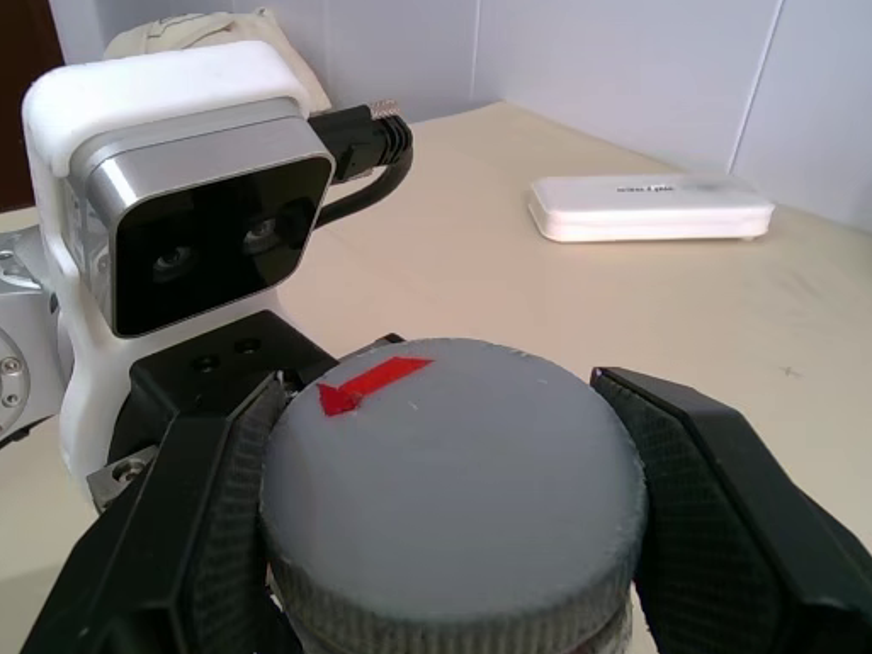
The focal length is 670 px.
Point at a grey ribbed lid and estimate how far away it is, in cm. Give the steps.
Location: (449, 484)
Edge pixels: (262, 507), (645, 507)
Span in pixels = 645 − 262 = 383 px
Real span ≈ 4.5 cm
Depth = focal length × real span ÷ span in pixels = 670 × 4.5 ÷ 383 = 7.9 cm
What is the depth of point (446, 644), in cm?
6.7
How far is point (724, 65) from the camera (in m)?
0.617
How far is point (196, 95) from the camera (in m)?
0.105
